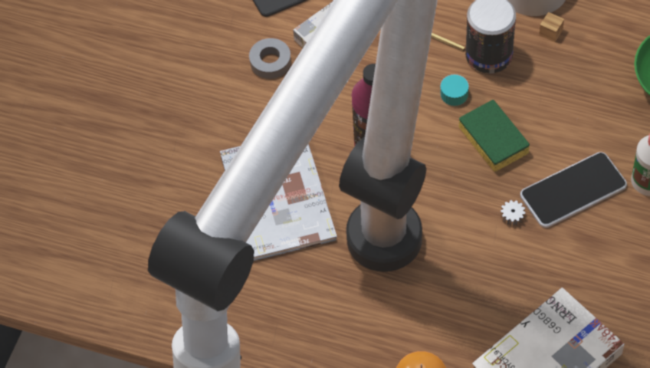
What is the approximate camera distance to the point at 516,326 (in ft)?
8.218

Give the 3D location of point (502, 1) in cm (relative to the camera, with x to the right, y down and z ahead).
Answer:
(27.0, -27.7, 270.8)

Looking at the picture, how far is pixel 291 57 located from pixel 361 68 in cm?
11.3

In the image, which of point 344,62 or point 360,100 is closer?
point 344,62

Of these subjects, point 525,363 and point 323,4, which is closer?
point 525,363

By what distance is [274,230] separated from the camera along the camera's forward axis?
2.627 m

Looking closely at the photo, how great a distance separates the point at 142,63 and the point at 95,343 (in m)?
0.494

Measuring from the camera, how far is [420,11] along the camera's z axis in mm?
2218

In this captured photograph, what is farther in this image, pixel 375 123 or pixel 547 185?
pixel 547 185

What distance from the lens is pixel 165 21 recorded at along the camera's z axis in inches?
112.36

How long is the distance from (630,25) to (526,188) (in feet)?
1.156

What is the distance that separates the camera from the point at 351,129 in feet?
8.954

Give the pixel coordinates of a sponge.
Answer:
(494, 135)

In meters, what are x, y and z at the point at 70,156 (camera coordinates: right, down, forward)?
(-0.390, -0.043, 2.726)

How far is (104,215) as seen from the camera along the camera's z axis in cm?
266.7

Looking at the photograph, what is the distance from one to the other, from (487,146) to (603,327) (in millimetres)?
344

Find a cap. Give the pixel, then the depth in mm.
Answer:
[454, 90], 2732 mm

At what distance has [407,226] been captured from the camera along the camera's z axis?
259.5 cm

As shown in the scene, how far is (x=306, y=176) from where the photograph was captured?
2.674 metres
